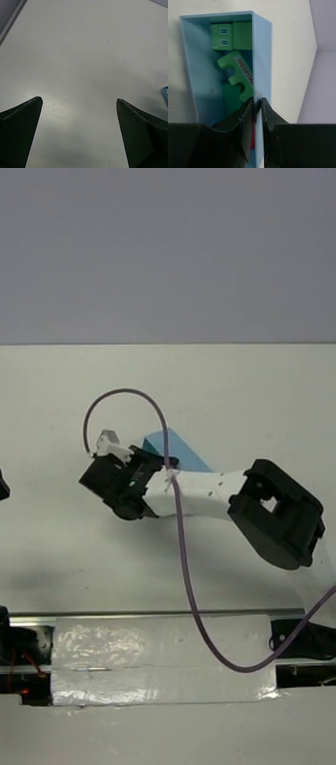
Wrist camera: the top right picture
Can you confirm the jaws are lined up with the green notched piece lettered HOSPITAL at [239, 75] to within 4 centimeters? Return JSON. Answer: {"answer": true}
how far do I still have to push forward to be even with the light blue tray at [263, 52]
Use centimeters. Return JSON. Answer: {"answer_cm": 3.2}
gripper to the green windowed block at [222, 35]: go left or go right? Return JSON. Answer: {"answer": "left"}
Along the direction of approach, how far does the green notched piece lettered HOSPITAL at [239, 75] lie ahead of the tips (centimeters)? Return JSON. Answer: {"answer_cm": 2.9}
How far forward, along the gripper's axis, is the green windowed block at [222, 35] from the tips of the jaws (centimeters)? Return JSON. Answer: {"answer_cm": 5.8}
